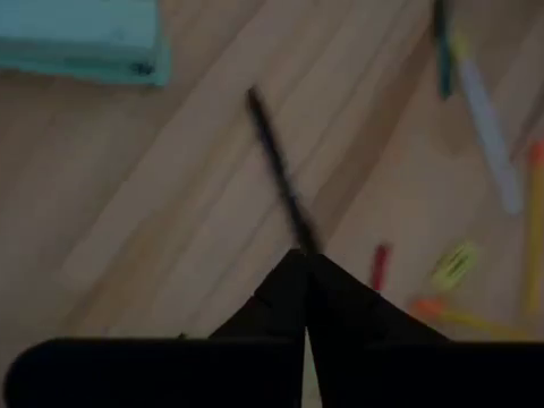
In this image, the depth of the dark pen at (279, 183) is roughly 26.7cm.
In this image, the depth of the spot at (70, 264) is roughly 22.4cm.
In this image, the depth of the spot at (118, 298) is roughly 23.2cm.
In this image, the depth of the spot at (154, 205) is roughly 24.0cm.
In this image, the depth of the spot at (406, 252) is roughly 30.0cm.
In this image, the depth of the spot at (473, 94) is roughly 32.5cm.
The camera sees the spot at (45, 334) at a depth of 21.9cm.
